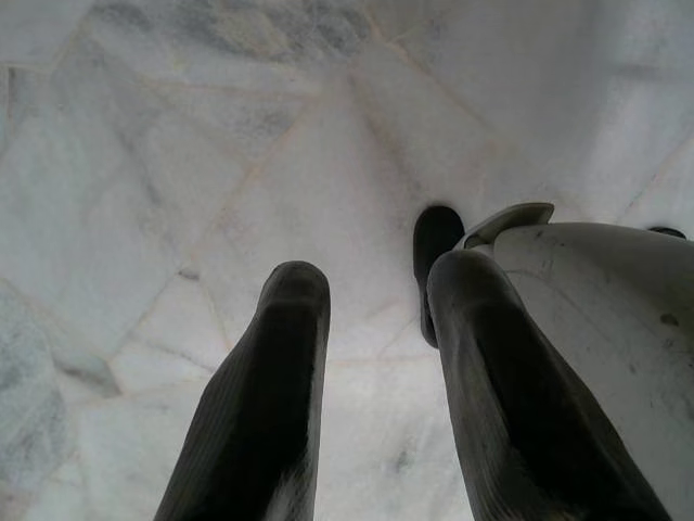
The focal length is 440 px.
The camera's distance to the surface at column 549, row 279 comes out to 181 millimetres.
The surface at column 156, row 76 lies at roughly 616 millimetres from the camera.
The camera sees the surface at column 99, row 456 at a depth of 704 millimetres.
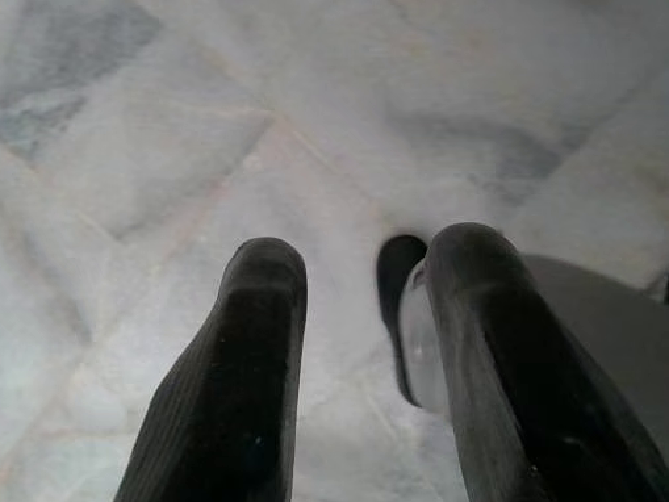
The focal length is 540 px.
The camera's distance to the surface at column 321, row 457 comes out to 647 millimetres.
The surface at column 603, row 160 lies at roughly 599 millimetres from the camera.
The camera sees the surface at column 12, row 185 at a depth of 668 millimetres.
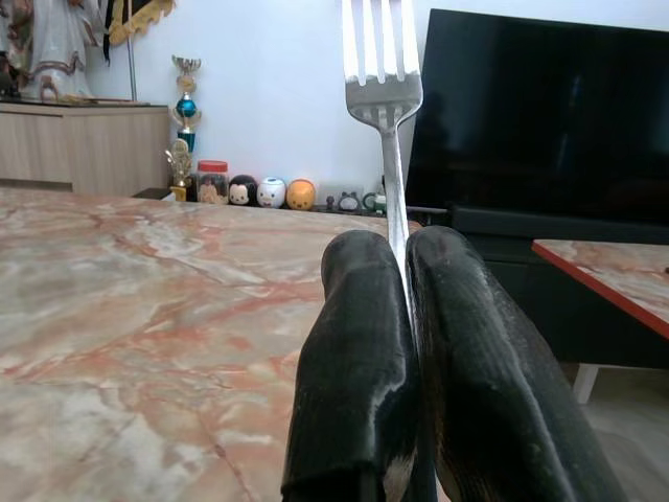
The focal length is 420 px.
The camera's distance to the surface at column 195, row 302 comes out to 460 millimetres.
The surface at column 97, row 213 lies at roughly 763 millimetres from the camera.
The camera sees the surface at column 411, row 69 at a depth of 123 millimetres.
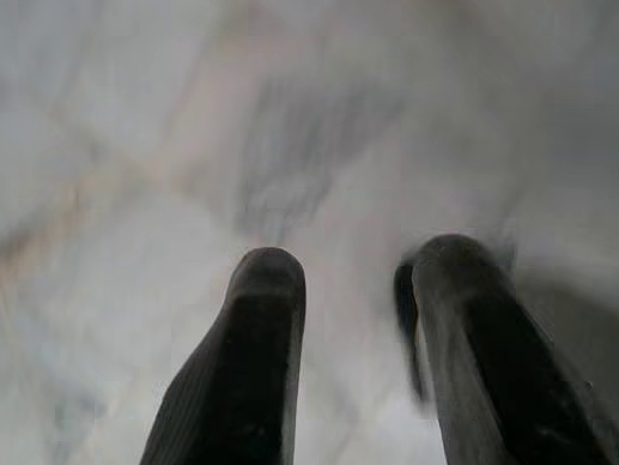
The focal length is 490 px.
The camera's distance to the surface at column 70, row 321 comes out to 675 millimetres.
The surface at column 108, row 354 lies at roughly 665 millimetres from the camera.
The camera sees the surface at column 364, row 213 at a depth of 609 millimetres.
